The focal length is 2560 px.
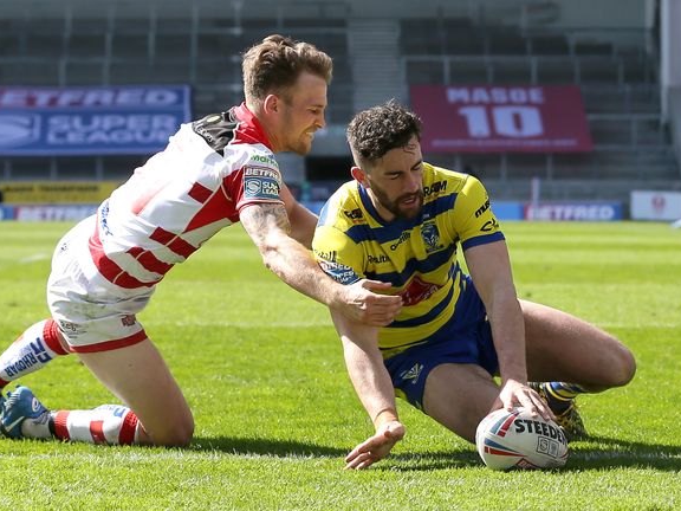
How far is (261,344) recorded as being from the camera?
2062 centimetres

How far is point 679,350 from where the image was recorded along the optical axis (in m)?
19.6

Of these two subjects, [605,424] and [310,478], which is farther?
[605,424]

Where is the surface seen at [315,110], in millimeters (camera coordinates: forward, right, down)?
(10859, -108, -615)

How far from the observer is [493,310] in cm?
1067

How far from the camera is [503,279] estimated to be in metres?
10.7

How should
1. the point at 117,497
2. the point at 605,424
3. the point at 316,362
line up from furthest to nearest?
the point at 316,362, the point at 605,424, the point at 117,497

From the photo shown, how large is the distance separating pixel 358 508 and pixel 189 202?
2.54m

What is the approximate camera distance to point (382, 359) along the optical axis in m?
11.0

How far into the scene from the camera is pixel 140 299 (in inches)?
475

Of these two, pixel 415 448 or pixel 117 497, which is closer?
pixel 117 497

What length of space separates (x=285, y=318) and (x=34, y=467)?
14519mm

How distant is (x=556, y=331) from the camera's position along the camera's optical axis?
38.6 ft

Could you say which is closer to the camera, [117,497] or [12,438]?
[117,497]

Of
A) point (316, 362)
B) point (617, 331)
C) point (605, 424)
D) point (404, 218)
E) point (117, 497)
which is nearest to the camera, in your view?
point (117, 497)

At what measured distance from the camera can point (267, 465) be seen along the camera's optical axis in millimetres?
10645

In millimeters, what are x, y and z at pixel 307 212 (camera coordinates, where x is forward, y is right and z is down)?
(12640, -161, -213)

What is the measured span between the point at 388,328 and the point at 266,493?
104 inches

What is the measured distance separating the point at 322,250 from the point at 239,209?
0.57m

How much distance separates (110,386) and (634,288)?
20.5 m

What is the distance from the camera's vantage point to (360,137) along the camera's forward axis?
10.4m

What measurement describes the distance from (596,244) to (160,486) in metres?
45.4

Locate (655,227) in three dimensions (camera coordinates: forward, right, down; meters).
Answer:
(73.67, 9.06, -0.80)
